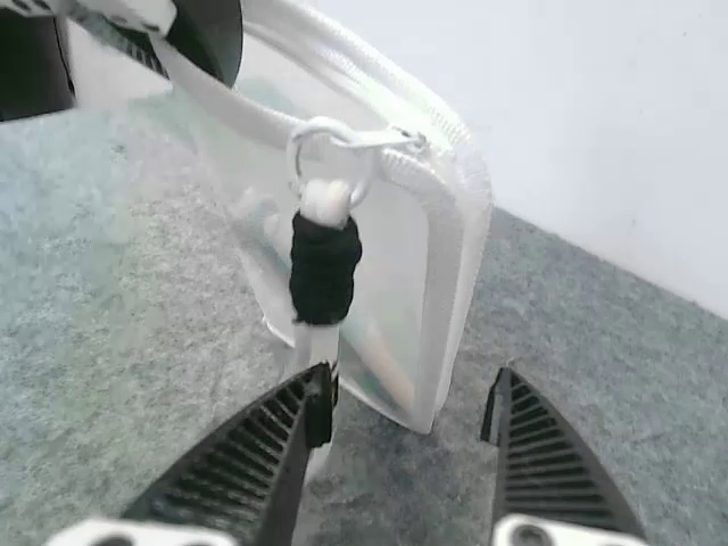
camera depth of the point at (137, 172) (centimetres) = 43.9
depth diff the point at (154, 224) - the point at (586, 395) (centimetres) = 7.2
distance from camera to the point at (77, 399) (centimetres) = 27.2
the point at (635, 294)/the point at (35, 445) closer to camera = point at (35, 445)
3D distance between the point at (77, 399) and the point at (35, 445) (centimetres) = 2.9
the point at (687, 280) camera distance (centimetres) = 44.5
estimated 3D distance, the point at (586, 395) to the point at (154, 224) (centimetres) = 32.6
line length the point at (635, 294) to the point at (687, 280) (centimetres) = 8.5
